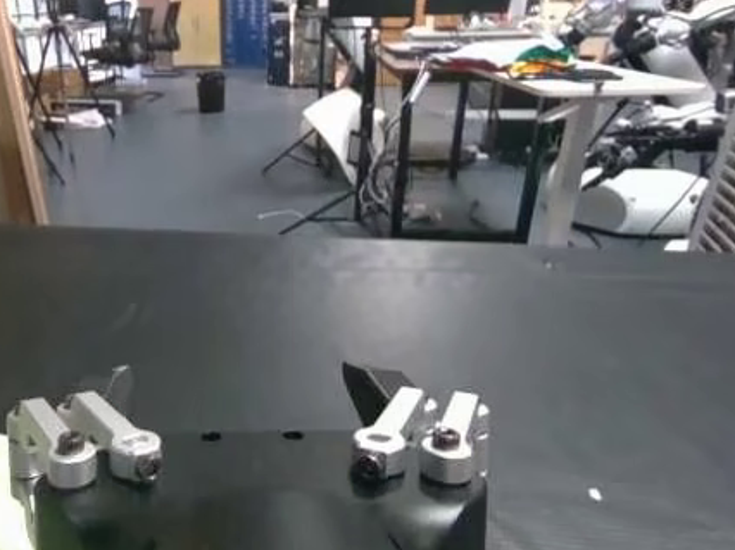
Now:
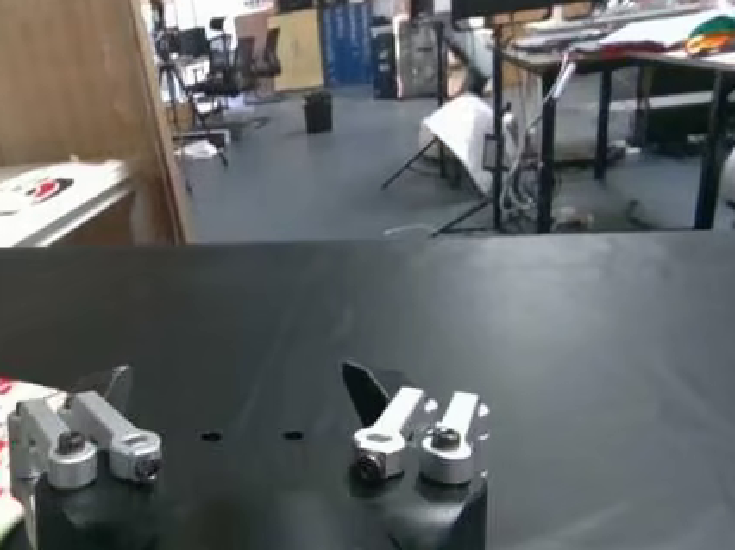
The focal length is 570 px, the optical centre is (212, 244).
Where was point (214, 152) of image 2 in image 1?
[103, 123]
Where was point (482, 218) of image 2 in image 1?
[346, 208]
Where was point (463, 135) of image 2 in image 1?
[339, 128]
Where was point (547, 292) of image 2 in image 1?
[314, 294]
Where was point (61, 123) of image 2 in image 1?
out of view
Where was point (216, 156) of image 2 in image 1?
[104, 126]
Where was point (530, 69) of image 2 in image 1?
[394, 73]
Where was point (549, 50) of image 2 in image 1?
[412, 57]
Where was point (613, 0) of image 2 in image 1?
[475, 17]
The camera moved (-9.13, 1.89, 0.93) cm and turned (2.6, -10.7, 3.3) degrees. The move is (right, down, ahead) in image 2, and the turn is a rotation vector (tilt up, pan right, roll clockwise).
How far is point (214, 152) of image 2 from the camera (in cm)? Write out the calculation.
Match in image 1: (103, 123)
Lens distortion: small
With the camera's turn undone = (103, 123) rotated by (-2.6, 10.7, -3.3) degrees = (205, 155)
Shift in x = 205 - 214 = -9 px, too small to triangulate
Estimated depth ≈ 502.6 cm
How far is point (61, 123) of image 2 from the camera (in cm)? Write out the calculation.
Match in image 1: out of view, so can't triangulate
Estimated depth ≈ 158.9 cm
